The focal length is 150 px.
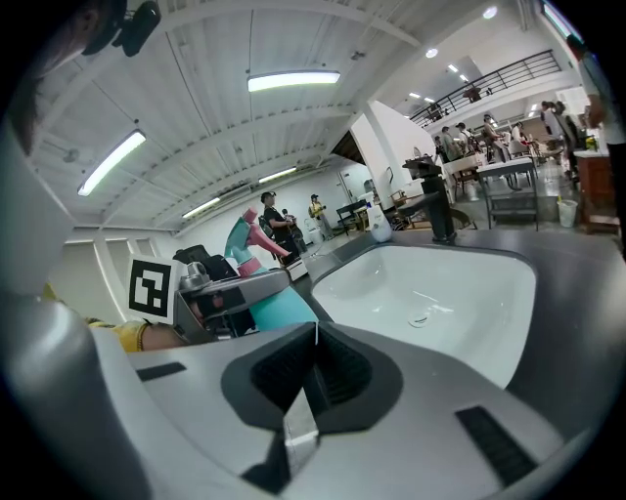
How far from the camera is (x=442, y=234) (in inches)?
11.69

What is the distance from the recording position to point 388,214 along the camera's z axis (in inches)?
115.72

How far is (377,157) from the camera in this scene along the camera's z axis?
9.953 feet

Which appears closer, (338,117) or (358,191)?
(338,117)

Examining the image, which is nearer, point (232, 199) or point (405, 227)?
point (405, 227)

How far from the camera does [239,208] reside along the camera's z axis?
427.4cm

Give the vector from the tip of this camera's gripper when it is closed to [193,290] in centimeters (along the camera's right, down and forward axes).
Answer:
(-12.4, -0.8, 2.4)

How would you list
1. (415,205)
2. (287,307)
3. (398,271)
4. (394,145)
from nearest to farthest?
(287,307)
(415,205)
(398,271)
(394,145)

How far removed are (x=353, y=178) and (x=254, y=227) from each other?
522.9 cm

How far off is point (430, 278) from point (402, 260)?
9.6cm

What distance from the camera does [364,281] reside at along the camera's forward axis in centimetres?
44.1

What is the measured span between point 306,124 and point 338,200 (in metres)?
2.545

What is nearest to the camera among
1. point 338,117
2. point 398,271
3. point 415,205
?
point 415,205

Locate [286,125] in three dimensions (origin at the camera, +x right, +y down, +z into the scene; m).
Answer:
(-0.575, -2.483, 2.417)

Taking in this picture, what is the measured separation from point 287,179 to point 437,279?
4858mm

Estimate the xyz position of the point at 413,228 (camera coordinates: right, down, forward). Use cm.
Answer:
(170.5, -37.1, 227.6)

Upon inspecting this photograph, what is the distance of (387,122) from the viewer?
225.7cm

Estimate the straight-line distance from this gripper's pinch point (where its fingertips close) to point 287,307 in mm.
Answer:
84

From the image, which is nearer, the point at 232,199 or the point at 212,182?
the point at 212,182

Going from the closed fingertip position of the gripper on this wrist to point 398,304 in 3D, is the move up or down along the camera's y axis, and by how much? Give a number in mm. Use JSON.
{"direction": "down", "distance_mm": 98}

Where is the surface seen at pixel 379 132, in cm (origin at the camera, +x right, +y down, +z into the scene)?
(120.3, -220.3, 221.6)

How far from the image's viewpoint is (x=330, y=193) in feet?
15.267

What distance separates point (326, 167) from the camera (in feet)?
14.940

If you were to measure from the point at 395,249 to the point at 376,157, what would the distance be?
142.56 inches

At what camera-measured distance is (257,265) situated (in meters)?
0.190

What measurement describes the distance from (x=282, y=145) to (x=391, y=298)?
396.8 centimetres

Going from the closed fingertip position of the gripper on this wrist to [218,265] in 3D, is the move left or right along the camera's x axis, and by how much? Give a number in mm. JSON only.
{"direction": "left", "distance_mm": 803}
